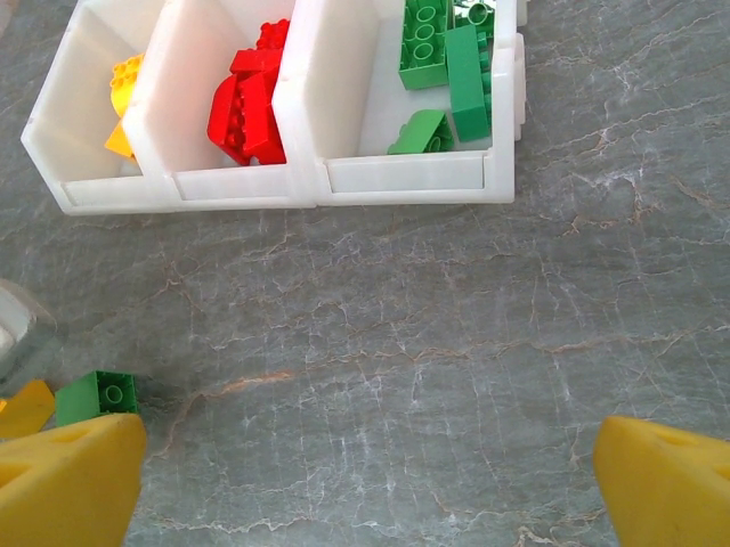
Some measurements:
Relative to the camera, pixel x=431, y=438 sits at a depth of 24 cm.
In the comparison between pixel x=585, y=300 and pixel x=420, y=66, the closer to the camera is pixel x=585, y=300.
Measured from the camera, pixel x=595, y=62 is 27 cm away.
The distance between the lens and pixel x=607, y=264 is 23 cm.
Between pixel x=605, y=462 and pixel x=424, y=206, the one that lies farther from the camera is pixel x=424, y=206.
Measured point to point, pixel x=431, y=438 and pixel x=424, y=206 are 14 cm apart.
